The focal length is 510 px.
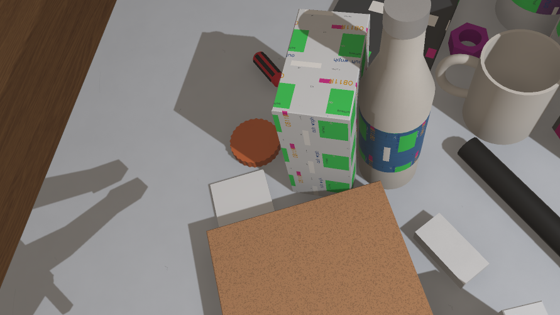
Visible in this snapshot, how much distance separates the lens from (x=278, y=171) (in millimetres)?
544

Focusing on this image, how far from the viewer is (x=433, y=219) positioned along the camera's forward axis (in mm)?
480

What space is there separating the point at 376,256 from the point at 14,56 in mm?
1946

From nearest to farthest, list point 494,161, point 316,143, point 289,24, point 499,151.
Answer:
point 316,143 < point 494,161 < point 499,151 < point 289,24

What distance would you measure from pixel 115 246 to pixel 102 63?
25.1 centimetres

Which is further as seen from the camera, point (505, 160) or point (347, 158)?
point (505, 160)

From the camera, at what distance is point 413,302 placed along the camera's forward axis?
1.411 ft

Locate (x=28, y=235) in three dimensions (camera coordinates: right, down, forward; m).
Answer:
(-0.272, 0.084, 0.548)

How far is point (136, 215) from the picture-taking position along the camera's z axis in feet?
1.779

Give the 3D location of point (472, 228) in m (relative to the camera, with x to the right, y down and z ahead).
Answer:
(0.186, 0.069, 0.488)

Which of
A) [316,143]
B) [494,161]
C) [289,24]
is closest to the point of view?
[316,143]

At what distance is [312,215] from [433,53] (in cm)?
24.5

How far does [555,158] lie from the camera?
0.510 m

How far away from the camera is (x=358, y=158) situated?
526 mm

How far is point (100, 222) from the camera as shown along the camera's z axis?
0.544 meters

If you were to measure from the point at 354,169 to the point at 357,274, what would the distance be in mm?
103

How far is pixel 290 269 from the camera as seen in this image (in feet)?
1.499

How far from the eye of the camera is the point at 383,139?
430 millimetres

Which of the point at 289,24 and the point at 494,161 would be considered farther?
the point at 289,24

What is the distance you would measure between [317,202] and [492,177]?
0.559ft

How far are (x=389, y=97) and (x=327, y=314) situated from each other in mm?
192

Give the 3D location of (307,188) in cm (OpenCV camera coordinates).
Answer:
(2.7, 3.1, 51.3)
